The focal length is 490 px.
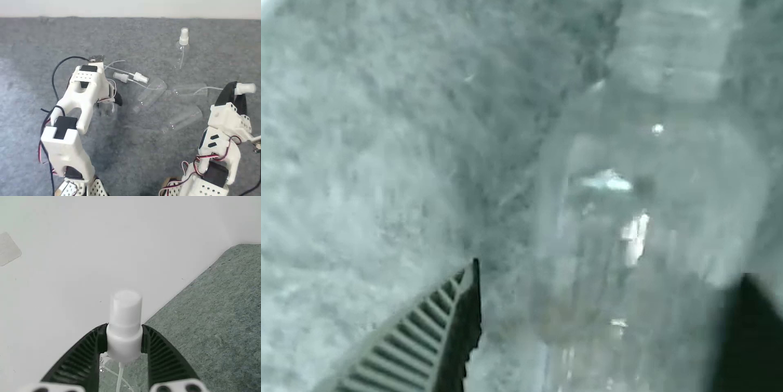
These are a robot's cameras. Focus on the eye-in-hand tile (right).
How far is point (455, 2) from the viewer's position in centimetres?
10.2

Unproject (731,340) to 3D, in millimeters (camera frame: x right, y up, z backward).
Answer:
(43, -29, -99)

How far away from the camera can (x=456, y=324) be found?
0.351 feet

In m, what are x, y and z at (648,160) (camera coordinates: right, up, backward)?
(0.030, 0.008, -0.117)

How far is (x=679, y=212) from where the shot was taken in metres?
0.120

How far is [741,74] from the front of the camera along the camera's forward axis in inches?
4.49

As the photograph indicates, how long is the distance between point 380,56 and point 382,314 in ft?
0.231

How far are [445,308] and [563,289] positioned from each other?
0.109 feet

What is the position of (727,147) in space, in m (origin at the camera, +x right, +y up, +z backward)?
(0.048, 0.011, -0.117)

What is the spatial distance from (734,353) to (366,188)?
8.9cm

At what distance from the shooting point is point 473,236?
0.415 ft

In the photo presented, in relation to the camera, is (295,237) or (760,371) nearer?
(760,371)

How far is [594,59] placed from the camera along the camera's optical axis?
108 mm

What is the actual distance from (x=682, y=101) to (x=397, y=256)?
80 mm

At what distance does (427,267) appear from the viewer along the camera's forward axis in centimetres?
13.0

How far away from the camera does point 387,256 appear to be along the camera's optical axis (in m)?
0.128

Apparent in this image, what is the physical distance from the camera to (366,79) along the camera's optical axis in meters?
0.108

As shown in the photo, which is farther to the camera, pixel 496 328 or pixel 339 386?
pixel 496 328

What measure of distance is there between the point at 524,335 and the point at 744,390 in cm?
6.5

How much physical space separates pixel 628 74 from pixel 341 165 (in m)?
0.069
